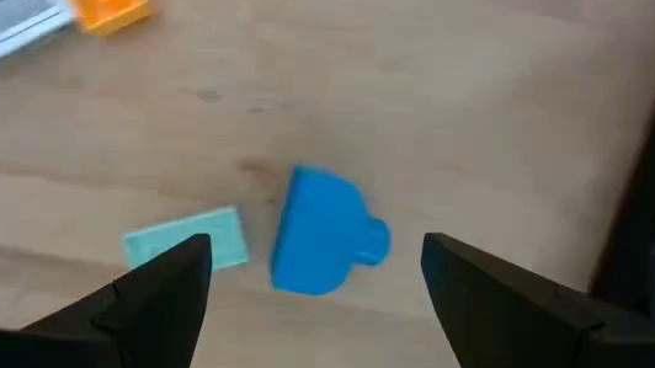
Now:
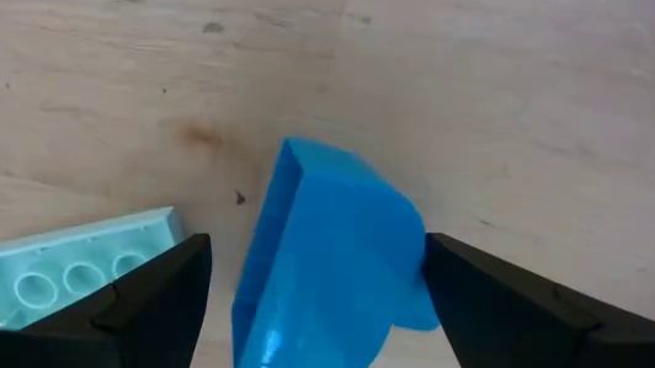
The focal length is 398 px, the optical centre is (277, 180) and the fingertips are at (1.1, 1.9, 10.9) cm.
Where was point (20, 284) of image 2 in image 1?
[148, 252]
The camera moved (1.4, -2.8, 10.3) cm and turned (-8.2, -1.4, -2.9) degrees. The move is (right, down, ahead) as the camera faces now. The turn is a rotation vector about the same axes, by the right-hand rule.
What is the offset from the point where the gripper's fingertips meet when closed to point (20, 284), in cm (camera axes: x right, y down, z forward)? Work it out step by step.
In image 1: (148, 252)
Lens distortion: small
With the camera's turn undone = (148, 252) rotated by (8.2, 1.4, 2.9) degrees = (158, 188)
Parallax in x = 158 - 20 = 138 px
Pixels from centre = 158 - 277 = -119 px
Depth = (focal length · move right - pixels from centre · move ahead) / parallax = (398 · 1.4 - (-119) · 10.3) / 138 = (557.2 - (-1225.7)) / 138 = 1782.9 / 138 = 12.9 cm
Right of the camera = (x - centre x) · depth / focal length = (20 - 277) · 12.9 / 398 = -8.3 cm
Down from the camera = (y - centre y) · depth / focal length = (284 - 180) · 12.9 / 398 = 3.4 cm
Offset = (right, down, depth) - fingertips = (-8.3, 3.4, 12.9) - (1.1, 1.9, 10.9) = (-9.4, 1.5, 2.0) cm
Between the fingers? no
